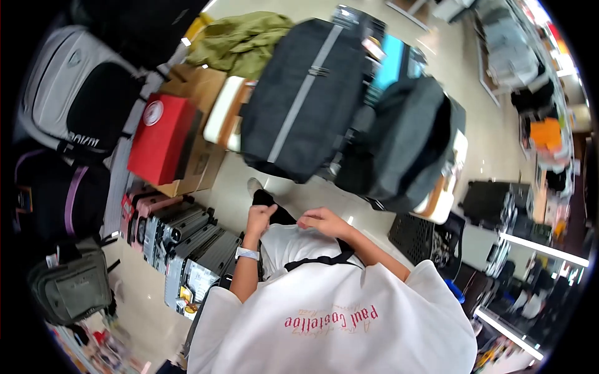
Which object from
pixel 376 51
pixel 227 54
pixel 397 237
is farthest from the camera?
pixel 397 237

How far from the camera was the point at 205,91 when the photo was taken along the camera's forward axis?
0.733 m

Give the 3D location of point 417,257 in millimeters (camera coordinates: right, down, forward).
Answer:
(665, 452, 943)

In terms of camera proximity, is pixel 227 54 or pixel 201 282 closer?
pixel 201 282

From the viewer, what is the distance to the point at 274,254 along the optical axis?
1.506 feet

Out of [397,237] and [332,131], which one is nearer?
[332,131]

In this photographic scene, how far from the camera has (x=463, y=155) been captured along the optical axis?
678mm

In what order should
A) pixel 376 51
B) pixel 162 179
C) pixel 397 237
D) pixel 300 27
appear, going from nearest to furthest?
1. pixel 300 27
2. pixel 162 179
3. pixel 376 51
4. pixel 397 237

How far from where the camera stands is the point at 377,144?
46.7cm

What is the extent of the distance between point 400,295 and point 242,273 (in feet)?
1.191

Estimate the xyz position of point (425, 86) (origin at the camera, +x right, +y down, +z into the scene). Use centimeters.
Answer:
(36.5, -29.3, 45.2)

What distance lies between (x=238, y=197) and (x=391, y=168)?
1095mm

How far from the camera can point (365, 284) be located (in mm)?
299

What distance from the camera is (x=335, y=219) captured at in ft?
1.426

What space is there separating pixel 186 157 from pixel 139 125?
263 millimetres

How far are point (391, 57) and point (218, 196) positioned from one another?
1.353 m

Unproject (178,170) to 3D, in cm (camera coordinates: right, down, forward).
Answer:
(-53.0, -4.9, 67.6)

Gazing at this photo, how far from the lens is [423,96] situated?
448 millimetres

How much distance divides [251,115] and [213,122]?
481 mm

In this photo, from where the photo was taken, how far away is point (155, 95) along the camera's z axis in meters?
0.516

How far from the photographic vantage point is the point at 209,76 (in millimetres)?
729

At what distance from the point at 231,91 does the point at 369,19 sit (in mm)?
756
